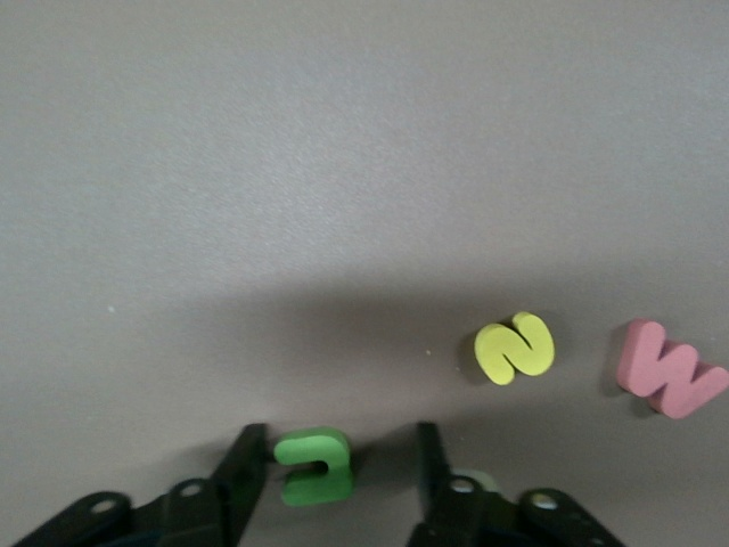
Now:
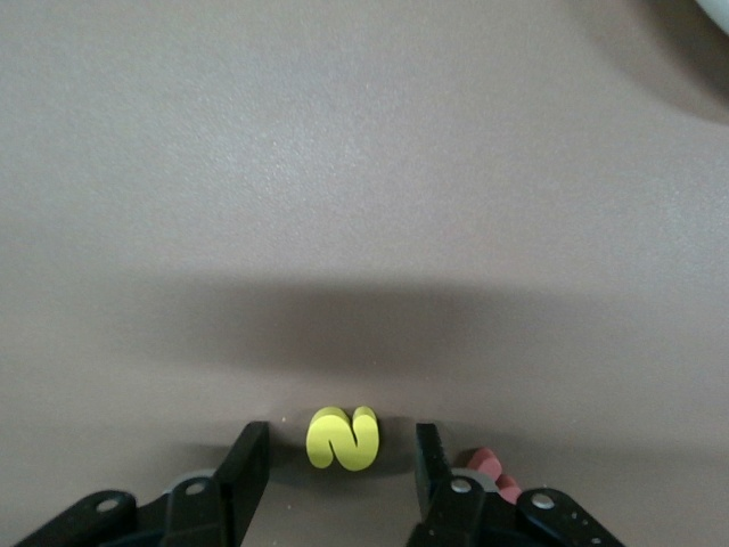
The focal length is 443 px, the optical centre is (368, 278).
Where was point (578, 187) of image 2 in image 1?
[642, 24]
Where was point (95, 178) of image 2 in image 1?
[180, 178]
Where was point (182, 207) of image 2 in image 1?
[268, 178]
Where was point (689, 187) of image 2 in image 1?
out of view
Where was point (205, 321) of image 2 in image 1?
[323, 280]
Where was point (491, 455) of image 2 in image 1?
[648, 321]
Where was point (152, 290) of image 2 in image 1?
[264, 266]
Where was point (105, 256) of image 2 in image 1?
[212, 249]
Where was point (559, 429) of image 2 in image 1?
[708, 275]
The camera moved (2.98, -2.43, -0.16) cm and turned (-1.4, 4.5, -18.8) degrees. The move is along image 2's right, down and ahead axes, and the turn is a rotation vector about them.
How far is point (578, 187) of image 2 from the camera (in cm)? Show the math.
In image 1: (642, 24)
Lens distortion: small
Corrected for the turn = (642, 24) rotated by (1.4, -4.5, 18.8) degrees = (664, 116)
Shift in x = 664 - 578 = 86 px
Pixels from centre = 664 - 368 = 296 px
Depth = (focal length * move right - pixels from centre * move ahead) / shift = (443 * 2.98 - 296 * (-0.16)) / 86 = (1320.14 - (-47.36)) / 86 = 1367.5 / 86 = 15.9 cm
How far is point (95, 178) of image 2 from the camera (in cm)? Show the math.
In image 1: (180, 178)
Lens distortion: small
Corrected for the turn = (180, 178) rotated by (1.4, -4.5, 18.8) degrees = (183, 100)
Shift in x = 183 - 95 = 88 px
Pixels from centre = 183 - 368 = -185 px
Depth = (focal length * move right - pixels from centre * move ahead) / shift = (443 * 2.98 - (-185) * (-0.16)) / 88 = (1320.14 - 29.6) / 88 = 1290.54 / 88 = 14.7 cm
